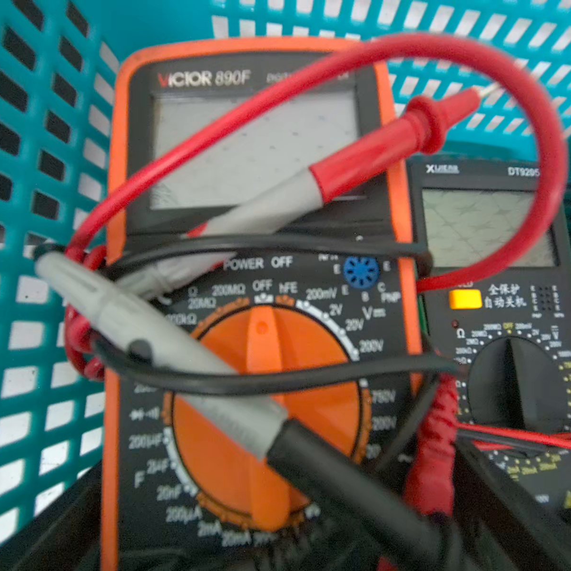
### Tell me how the hand must move, in its own frame, to be at the dark green meter located at <500, 321>.
(A) left by 94 mm, up by 6 mm, forward by 59 mm (B) right by 94 mm, up by 6 mm, forward by 59 mm
(B) right by 94 mm, up by 6 mm, forward by 59 mm

